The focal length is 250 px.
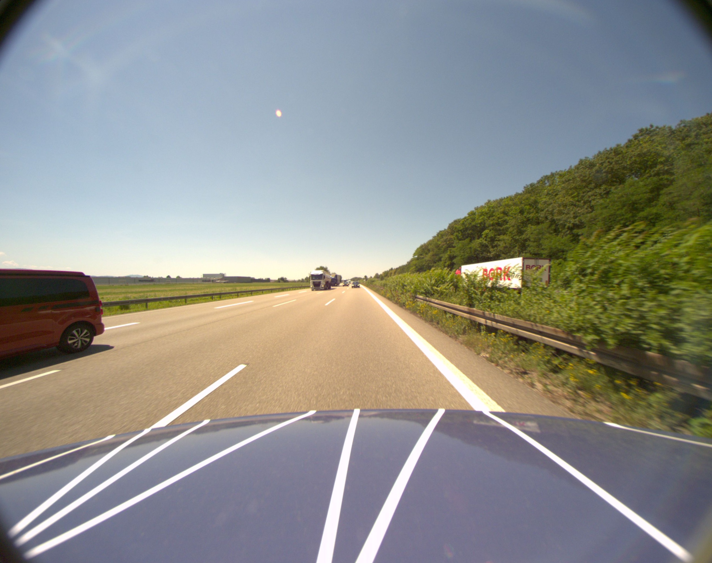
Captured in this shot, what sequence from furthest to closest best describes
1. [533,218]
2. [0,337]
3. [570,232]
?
[533,218] → [570,232] → [0,337]

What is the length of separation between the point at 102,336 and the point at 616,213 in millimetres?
45001

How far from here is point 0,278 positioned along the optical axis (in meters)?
4.92

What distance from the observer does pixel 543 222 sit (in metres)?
49.8

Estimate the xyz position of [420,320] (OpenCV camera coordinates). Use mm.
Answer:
(2535, 1441, 10013)

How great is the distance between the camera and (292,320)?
36.5 ft

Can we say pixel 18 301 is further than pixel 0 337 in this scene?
Yes

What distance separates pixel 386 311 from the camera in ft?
43.2

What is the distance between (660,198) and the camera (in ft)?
105

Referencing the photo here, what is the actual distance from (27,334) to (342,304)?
13.5 m

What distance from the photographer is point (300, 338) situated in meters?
7.43

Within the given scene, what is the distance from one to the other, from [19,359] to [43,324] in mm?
760

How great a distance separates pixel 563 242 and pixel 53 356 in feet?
170

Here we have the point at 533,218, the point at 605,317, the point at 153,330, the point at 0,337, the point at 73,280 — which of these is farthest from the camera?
the point at 533,218

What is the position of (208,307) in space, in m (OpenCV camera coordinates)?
(-11.26, 1.72, 18.83)

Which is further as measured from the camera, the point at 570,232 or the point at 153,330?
the point at 570,232

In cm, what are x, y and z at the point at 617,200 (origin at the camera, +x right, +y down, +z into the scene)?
(3186, -1024, 3067)

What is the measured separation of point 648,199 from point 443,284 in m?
40.1

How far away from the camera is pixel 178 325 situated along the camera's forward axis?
10561 mm

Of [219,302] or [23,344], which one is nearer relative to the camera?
[23,344]

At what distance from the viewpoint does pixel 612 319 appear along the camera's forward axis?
387 centimetres

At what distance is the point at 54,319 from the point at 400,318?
1001 cm

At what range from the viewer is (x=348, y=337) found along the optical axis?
24.2 feet
